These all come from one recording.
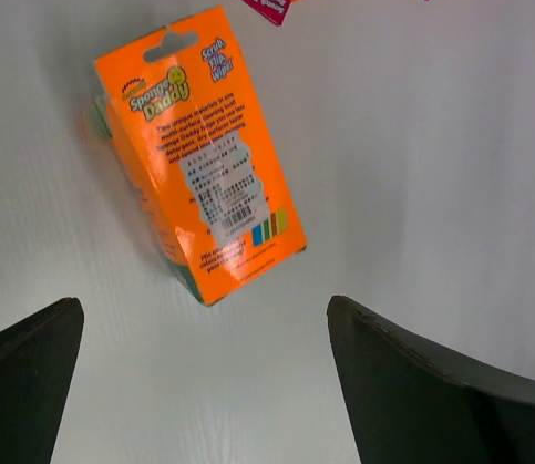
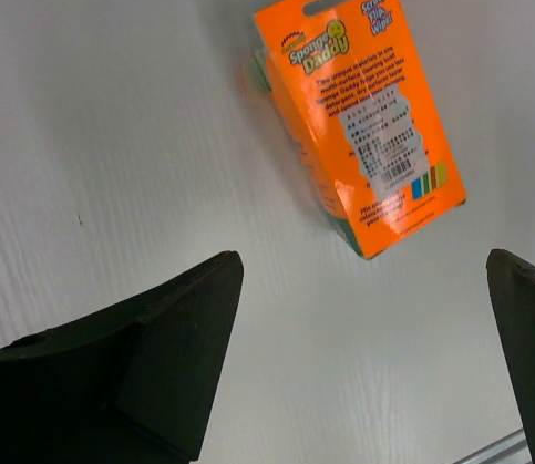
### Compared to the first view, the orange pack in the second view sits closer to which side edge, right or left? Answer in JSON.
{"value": "right"}

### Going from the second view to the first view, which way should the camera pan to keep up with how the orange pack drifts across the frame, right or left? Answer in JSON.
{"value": "left"}

